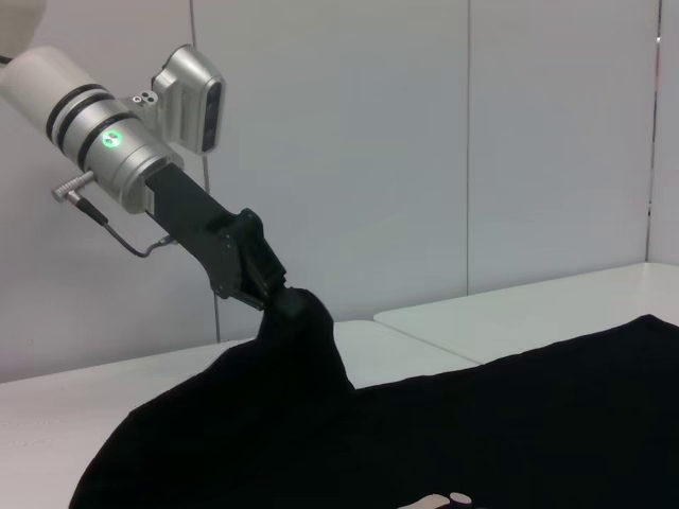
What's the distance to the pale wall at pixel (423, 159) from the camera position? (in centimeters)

91.8 centimeters

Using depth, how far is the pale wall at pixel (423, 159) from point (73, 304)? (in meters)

0.497 meters

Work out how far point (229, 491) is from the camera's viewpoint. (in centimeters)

43.7 centimeters

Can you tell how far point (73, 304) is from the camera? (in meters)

0.727 meters

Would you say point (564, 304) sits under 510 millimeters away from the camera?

No

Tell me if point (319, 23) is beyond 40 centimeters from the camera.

Yes

